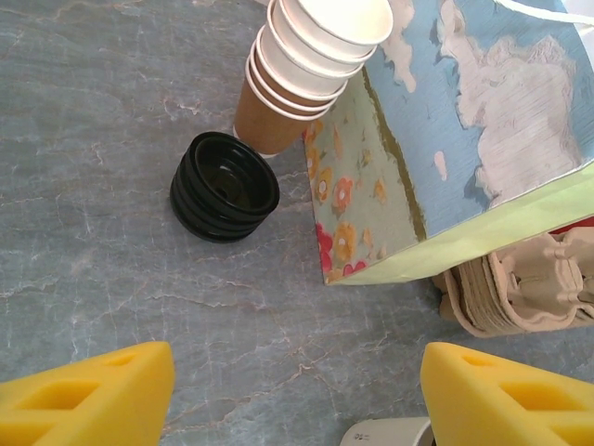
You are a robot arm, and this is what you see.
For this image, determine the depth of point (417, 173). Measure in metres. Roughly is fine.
0.26 m
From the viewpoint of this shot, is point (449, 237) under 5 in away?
No
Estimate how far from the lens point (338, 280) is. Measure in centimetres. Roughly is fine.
35 cm
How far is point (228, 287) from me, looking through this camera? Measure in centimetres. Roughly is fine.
34 cm
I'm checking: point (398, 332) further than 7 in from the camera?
Yes
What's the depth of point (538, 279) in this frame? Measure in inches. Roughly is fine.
15 in
